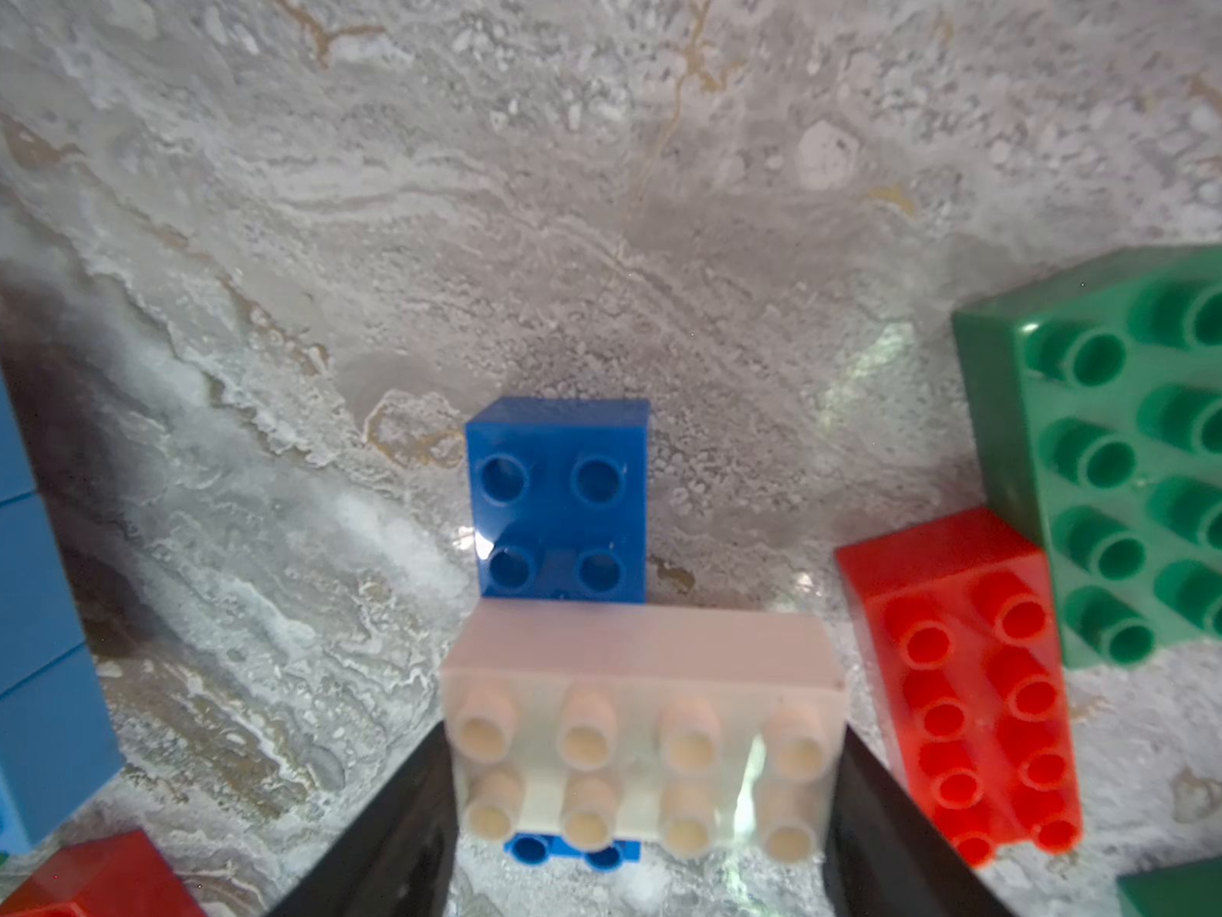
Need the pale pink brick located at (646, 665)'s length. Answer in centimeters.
~6.3cm.

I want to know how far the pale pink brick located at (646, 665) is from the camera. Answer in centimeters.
~8.3cm.

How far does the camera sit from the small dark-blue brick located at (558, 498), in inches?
~3.7in.

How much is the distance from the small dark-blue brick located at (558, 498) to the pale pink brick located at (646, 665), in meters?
~0.030m.

